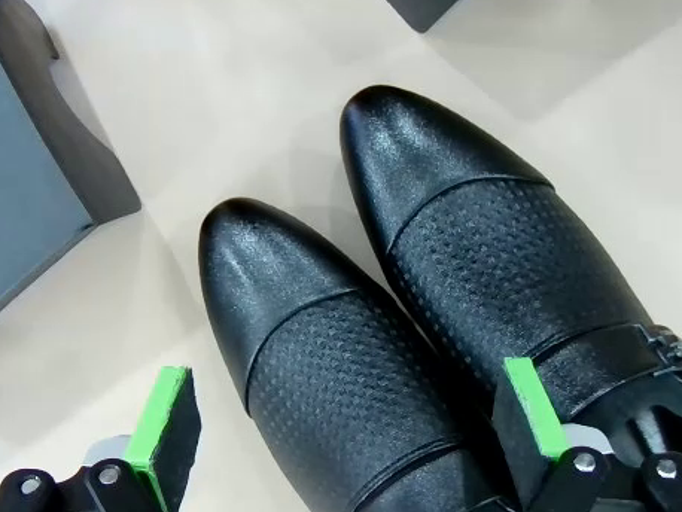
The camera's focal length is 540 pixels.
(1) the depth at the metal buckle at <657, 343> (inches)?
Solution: Roughly 6.4 inches
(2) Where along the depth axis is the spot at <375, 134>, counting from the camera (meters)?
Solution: Roughly 0.221 meters
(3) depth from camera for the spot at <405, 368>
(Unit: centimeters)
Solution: Roughly 19.3 centimeters
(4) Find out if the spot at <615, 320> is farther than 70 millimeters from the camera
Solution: Yes
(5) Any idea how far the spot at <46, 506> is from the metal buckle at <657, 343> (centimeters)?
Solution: Roughly 18.3 centimeters
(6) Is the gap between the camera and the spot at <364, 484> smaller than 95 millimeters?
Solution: No
